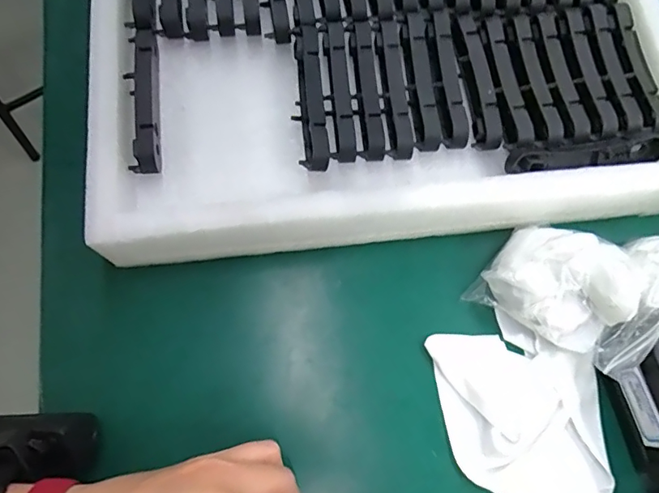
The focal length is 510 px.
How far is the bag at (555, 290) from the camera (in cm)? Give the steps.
Opposite edges: (500, 249), (630, 320)
Real span: about 10.6 cm
Span in pixels = sqrt((630 - 500)^2 + (320 - 249)^2) = 148 px
Depth = focal length * real span / span in pixels = 510 * 10.6 / 148 = 36.5 cm
